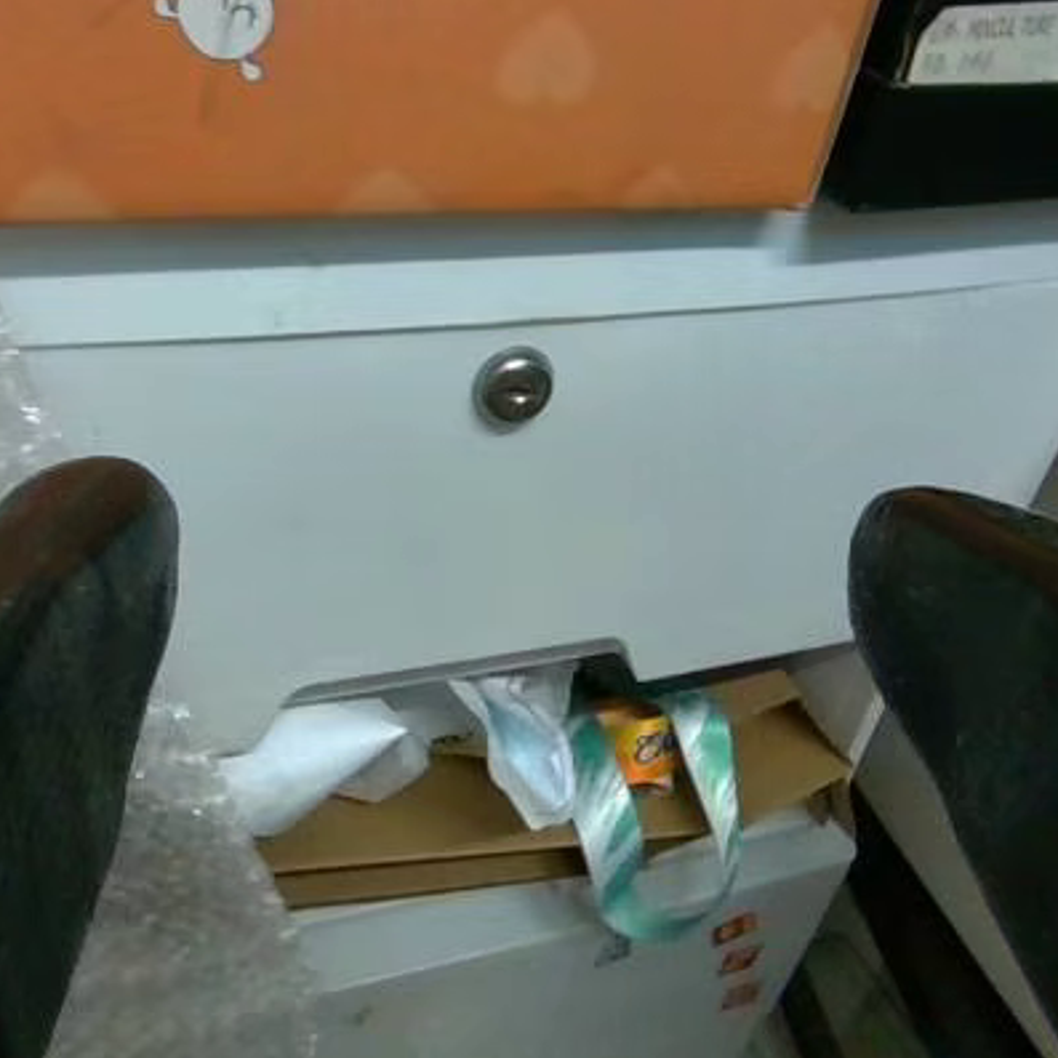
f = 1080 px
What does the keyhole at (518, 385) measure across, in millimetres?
23 mm.

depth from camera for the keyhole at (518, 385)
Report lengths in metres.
0.289 m.

